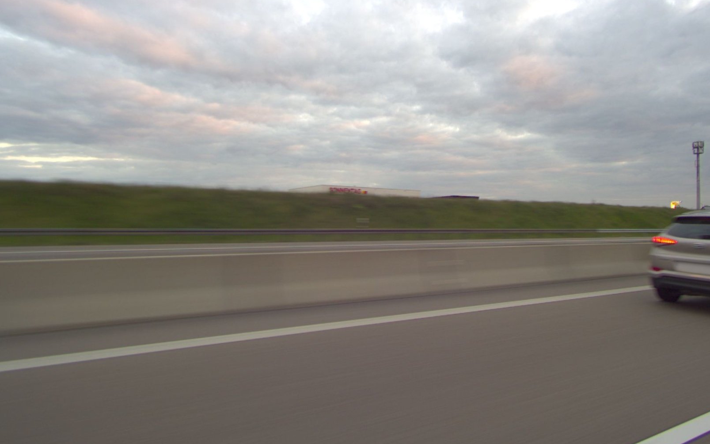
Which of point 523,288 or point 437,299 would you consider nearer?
point 437,299

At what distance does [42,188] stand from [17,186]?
1.24 m

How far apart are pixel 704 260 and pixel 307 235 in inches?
991

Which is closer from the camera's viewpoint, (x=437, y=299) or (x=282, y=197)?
(x=437, y=299)

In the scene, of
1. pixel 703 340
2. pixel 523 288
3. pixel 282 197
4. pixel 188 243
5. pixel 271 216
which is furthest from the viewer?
pixel 282 197

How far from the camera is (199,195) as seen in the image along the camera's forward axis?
29641 millimetres

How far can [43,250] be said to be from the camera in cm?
1794

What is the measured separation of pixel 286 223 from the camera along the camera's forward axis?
30.1 metres

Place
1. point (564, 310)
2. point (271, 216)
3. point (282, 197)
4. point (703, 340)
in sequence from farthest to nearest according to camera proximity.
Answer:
point (282, 197)
point (271, 216)
point (564, 310)
point (703, 340)

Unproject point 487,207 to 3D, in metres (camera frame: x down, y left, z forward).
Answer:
(-1.39, -12.84, 41.78)

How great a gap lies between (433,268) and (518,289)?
1.92 metres

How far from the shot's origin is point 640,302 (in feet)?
17.1

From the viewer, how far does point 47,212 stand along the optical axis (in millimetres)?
24492

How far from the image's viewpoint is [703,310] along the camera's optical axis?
16.5ft

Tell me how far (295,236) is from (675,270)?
2480cm

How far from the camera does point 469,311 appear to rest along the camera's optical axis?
669 centimetres

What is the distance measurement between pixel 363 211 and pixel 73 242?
19438 millimetres

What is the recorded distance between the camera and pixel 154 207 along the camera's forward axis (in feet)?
90.4

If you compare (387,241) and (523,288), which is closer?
(523,288)

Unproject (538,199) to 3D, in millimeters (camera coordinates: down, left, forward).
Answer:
(-2381, -20584, 47967)

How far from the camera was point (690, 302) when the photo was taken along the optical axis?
4946 mm

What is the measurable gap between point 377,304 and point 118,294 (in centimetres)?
368

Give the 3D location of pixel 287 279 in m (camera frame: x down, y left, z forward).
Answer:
(0.85, 1.04, 6.80)
